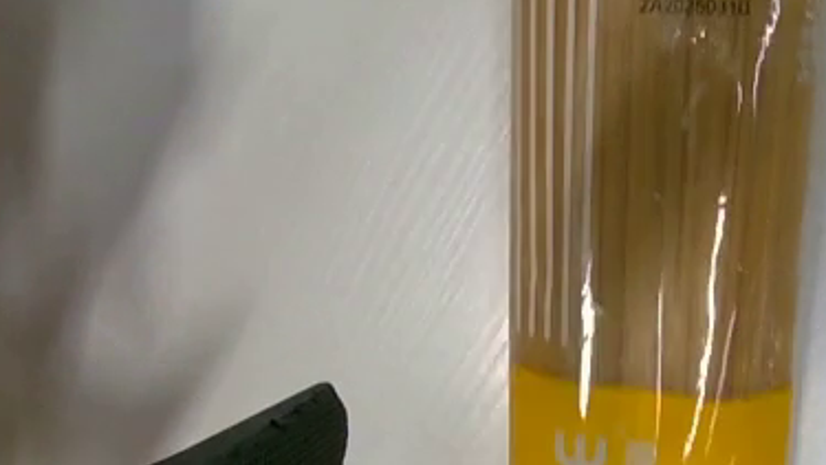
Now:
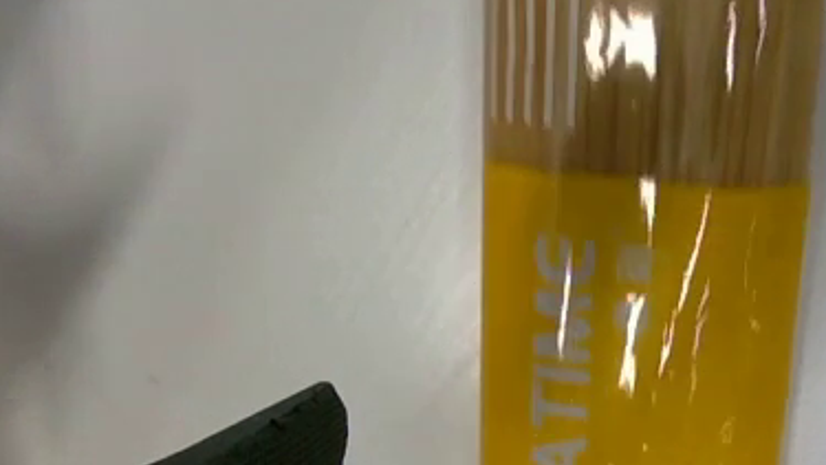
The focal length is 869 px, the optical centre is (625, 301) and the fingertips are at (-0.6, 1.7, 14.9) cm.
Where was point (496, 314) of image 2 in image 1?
out of view
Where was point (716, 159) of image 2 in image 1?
[708, 374]
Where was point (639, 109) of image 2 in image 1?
[642, 333]
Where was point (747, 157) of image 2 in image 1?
[734, 372]
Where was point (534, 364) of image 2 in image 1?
out of view
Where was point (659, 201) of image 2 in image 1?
[661, 407]
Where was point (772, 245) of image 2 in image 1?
[758, 442]
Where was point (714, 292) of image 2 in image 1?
out of view
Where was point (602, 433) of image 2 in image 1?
out of view
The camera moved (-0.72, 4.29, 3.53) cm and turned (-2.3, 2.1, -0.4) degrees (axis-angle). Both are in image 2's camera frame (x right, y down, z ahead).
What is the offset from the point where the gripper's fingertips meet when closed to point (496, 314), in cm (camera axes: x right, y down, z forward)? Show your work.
Match in image 1: out of view, so can't triangulate
Depth ≈ 22.1 cm
Right of the camera = (x − centre x) × depth / focal length = (496 − 625) × 22.1 / 869 = -3.3 cm
Down from the camera = (y − centre y) × depth / focal length = (314 − 301) × 22.1 / 869 = 0.3 cm
Offset = (right, down, depth) − fingertips = (-3.3, 0.3, 22.1) − (-0.6, 1.7, 14.9) = (-2.7, -1.4, 7.2) cm
Between the fingers? no
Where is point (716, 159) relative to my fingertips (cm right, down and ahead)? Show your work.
Match in image 1: (708, 374)
Lens distortion: small
Without the rotation = (708, 374) rotated by (2.3, -2.1, 0.4) degrees = (675, 339)
Parallax in y = 339 − 159 = 180 px
Pixels from centre = 339 − 301 = 38 px
Depth = (focal length × move down − pixels from centre × move ahead) / parallax = (869 × 4.29 − 38 × 3.53) / 180 = (3728.01 − 134.14) / 180 = 3593.87 / 180 = 20.0 cm
Right of the camera = (x − centre x) × depth / focal length = (716 − 625) × 20.0 / 869 = 2.1 cm
Down from the camera = (y − centre y) × depth / focal length = (159 − 301) × 20.0 / 869 = -3.3 cm
Offset = (right, down, depth) − fingertips = (2.1, -3.3, 20.0) − (-0.6, 1.7, 14.9) = (2.7, -5.0, 5.1) cm
Between the fingers? no
